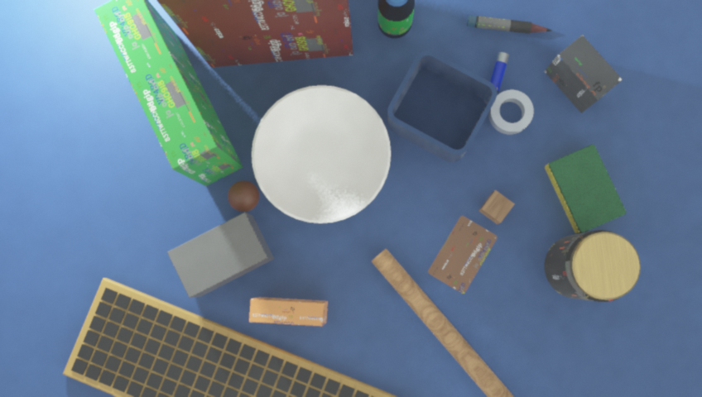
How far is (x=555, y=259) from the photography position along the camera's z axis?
91.1cm

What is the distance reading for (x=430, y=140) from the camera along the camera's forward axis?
93.1cm

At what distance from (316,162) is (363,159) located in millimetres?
61

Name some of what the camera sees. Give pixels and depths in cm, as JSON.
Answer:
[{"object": "box", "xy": [220, 255], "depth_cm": 93.0}, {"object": "card", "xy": [462, 254], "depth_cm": 98.0}, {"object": "marker", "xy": [504, 25], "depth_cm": 99.3}]

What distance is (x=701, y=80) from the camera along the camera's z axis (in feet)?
3.255

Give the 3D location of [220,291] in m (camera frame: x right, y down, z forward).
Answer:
(-0.167, 0.119, 0.987)

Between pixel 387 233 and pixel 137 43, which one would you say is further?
pixel 387 233

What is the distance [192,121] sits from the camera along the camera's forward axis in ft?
2.762

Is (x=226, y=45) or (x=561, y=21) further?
(x=561, y=21)

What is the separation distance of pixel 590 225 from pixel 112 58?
2.144 ft

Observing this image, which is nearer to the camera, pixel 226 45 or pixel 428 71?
pixel 226 45

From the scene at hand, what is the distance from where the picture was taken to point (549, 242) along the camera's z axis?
0.979 m

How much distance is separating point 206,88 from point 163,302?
28.2cm

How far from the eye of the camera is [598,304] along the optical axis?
3.180 ft

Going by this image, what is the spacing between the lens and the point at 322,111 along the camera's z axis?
3.243ft

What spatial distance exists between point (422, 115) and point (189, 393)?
1.506ft

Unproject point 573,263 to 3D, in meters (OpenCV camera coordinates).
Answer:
(0.243, 0.071, 0.842)

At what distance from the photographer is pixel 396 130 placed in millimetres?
972
